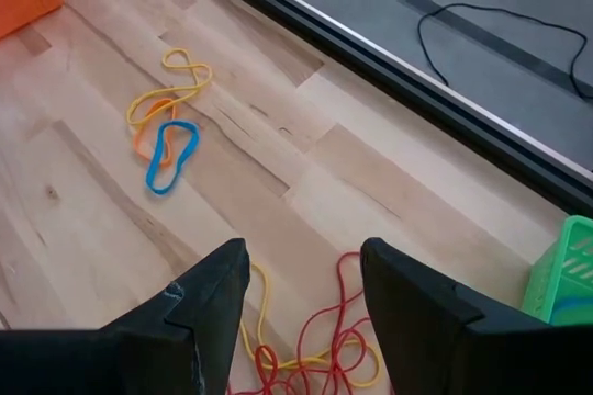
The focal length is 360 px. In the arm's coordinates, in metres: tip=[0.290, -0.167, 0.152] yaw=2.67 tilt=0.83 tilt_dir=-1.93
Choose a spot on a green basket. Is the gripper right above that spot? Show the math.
Green basket: pixel (581, 269)
Where the gripper would land: (319, 323)
Gap right in the picture ≈ 0.172 m
Gap up in the picture ≈ 0.030 m
Picture right, in the arm's axes = (cos(yaw), sin(yaw)) = (cos(2.67), sin(2.67)) = (-0.891, 0.454)
Picture up, in the arm's axes = (-sin(yaw), cos(yaw)) = (-0.454, -0.891)
Move = gap right * picture right + gap up * picture up = 0.172 * (-0.891, 0.454) + 0.030 * (-0.454, -0.891) = (-0.167, 0.051) m
New position = tip + move = (0.290, -0.167) + (-0.167, 0.051) = (0.123, -0.116) m
Distance to move = sqrt((-0.167)^2 + 0.051^2) = 0.175 m
Lined up (within 0.02 m)? 0.175 >= 0.02, so no
